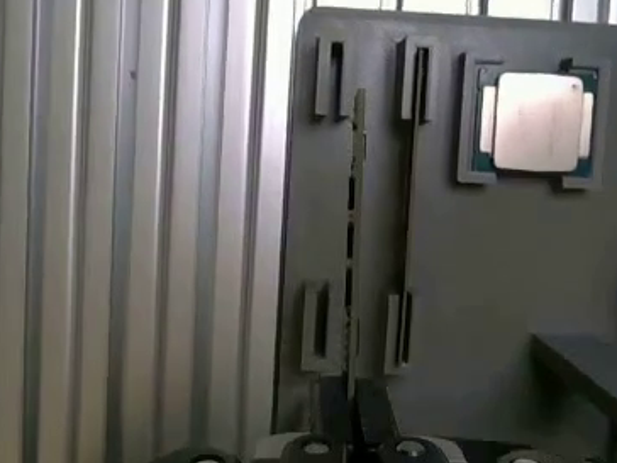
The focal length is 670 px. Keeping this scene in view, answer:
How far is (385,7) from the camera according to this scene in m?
0.30

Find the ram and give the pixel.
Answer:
(358,214)

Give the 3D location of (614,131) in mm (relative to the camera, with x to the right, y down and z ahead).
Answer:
(139, -46, 304)

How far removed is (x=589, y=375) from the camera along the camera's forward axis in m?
0.26

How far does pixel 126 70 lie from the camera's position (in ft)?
1.00

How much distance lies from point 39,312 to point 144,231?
6.3cm

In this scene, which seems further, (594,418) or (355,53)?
(594,418)

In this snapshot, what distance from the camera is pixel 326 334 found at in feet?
0.99

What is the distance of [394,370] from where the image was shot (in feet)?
0.96

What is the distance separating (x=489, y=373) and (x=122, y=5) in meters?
0.24

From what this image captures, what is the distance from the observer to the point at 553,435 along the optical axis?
31.9 cm

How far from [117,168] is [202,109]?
48 mm

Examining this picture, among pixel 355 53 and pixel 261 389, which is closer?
pixel 355 53

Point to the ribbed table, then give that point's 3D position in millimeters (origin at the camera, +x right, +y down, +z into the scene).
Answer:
[90,214], at (-101, -8, 307)

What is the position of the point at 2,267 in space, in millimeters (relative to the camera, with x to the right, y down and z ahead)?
(-142, 17, 306)

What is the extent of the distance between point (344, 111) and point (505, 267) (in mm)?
103

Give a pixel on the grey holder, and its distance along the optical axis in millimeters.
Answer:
[495, 299], 310 millimeters

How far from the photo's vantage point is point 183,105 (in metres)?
0.30

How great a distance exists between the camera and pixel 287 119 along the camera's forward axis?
12.02 inches
